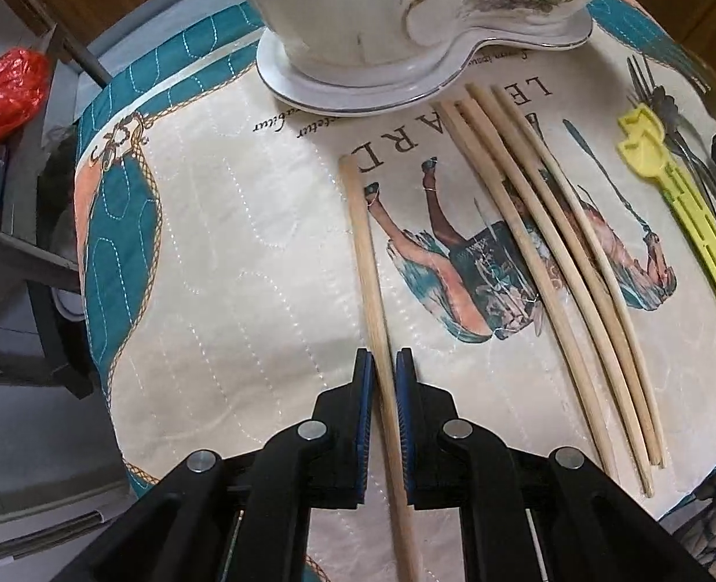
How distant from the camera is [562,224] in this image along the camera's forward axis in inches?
4.95

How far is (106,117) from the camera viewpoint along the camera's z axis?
0.156 metres

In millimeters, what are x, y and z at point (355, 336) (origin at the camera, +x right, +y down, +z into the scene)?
(-1, 17, 130)

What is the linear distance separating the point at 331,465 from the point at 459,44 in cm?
15.9

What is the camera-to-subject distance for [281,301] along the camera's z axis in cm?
13.5

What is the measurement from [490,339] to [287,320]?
0.076 meters

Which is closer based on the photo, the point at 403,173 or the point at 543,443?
the point at 543,443

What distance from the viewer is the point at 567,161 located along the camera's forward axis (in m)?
0.133

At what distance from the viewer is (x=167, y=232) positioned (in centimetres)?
14.6

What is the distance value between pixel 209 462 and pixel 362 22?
126mm

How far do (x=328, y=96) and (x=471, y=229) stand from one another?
7.8cm

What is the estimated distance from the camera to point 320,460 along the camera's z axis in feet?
0.248

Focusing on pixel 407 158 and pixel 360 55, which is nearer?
pixel 360 55

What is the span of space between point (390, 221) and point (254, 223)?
2.20 inches

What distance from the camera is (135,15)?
87.1cm

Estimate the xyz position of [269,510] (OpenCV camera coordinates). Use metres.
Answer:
(-0.017, 0.042, 0.057)

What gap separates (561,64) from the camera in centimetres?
14.3

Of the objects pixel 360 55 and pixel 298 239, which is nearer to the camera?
pixel 360 55

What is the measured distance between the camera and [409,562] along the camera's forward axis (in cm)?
11.1

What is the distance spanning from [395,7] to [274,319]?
116mm

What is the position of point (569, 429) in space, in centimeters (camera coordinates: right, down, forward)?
(8.1, 5.5, 11.4)
